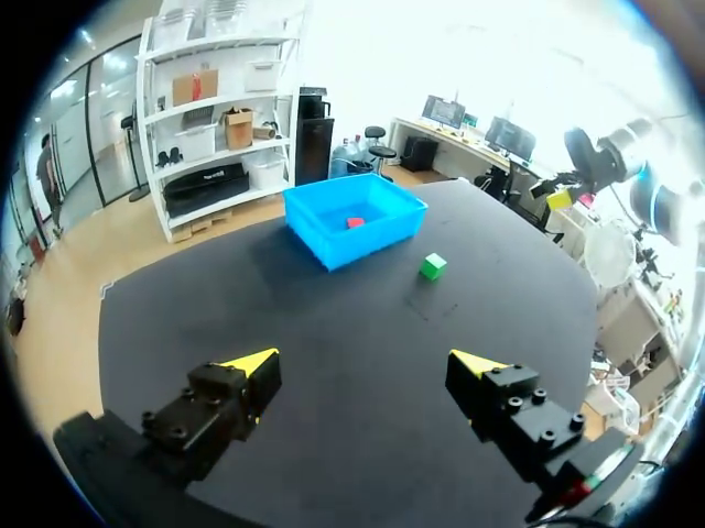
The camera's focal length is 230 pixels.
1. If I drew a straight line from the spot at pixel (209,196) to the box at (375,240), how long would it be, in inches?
63.9 in
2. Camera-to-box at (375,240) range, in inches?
15.2 in
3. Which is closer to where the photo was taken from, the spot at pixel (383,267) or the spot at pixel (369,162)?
The spot at pixel (383,267)
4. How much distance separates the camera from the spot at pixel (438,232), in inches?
19.6 in
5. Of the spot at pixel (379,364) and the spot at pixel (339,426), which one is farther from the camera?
The spot at pixel (379,364)
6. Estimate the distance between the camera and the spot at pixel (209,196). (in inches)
55.1 in
